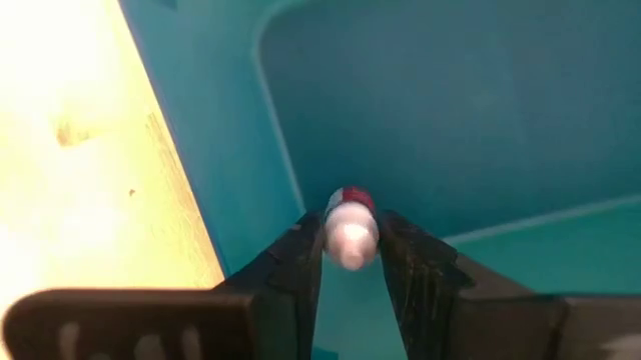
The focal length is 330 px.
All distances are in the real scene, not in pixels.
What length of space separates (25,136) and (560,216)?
231mm

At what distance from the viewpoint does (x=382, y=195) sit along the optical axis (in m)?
0.136

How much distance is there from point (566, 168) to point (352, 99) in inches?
3.55

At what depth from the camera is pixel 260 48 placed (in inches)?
4.95

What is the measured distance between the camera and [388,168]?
133 millimetres

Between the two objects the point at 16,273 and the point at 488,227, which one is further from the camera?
the point at 16,273

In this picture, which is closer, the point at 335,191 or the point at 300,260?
the point at 300,260

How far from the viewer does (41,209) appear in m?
0.148

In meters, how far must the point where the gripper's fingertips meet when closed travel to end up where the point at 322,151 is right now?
0.040

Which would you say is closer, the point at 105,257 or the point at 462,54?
the point at 462,54

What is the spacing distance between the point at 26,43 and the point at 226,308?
163 mm

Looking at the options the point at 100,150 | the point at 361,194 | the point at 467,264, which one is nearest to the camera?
the point at 467,264

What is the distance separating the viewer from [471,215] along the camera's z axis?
13.5cm

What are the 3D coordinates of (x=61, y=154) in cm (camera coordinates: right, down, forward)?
(-11.4, -1.1, 14.2)

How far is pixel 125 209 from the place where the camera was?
0.146 meters

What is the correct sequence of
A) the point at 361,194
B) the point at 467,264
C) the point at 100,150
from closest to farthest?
the point at 467,264
the point at 361,194
the point at 100,150

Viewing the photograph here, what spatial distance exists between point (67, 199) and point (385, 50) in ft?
0.502

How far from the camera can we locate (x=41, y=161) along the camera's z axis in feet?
0.470

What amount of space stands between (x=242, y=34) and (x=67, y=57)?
0.251ft

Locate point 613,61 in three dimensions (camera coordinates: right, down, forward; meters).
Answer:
(0.109, -0.044, 0.119)

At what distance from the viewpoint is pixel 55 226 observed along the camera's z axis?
0.491 ft

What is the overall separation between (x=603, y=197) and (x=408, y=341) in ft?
0.363

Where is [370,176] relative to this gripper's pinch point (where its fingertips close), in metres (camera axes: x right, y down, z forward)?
(0.010, -0.020, 0.025)

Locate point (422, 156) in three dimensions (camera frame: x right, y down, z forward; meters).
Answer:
(0.041, -0.010, 0.131)

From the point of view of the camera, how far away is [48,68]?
0.440 ft

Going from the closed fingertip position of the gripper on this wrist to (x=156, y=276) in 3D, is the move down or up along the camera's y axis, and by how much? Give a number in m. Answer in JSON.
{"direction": "down", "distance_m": 0.027}

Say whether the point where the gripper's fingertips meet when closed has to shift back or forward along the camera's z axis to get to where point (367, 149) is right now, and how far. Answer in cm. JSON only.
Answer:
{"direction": "forward", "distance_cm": 2.3}
